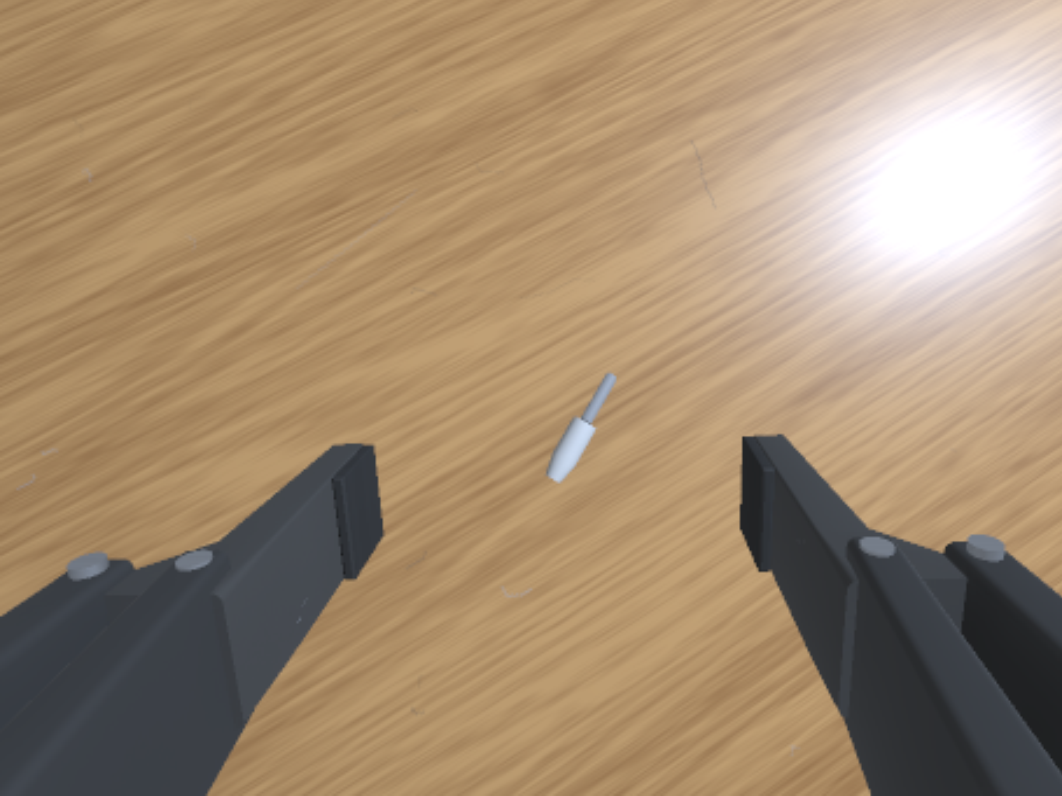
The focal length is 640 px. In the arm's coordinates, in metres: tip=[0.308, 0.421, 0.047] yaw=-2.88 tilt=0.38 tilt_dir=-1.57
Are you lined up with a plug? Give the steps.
Plug: at (577, 435)
Where the gripper would land: (552, 472)
Error right in the image: about 0.008 m
Error up in the image: about 0.011 m
Image right, in the arm's axes = (cos(yaw), sin(yaw)) = (cos(-2.88), sin(-2.88)) = (-0.966, -0.259)
Image up, in the arm's axes = (-sin(yaw), cos(yaw)) = (0.259, -0.966)
Move = error right * image right + error up * image up = 0.008 * (-0.966, -0.259) + 0.011 * (0.259, -0.966) = (-0.005, -0.013) m
Target = tip + move = (0.308, 0.421) + (-0.005, -0.013) = (0.303, 0.408) m
Distance to move = sqrt((-0.005)^2 + (-0.013)^2) = 0.014 m
Lined up (within 0.02 m)? 0.014 < 0.02, so yes
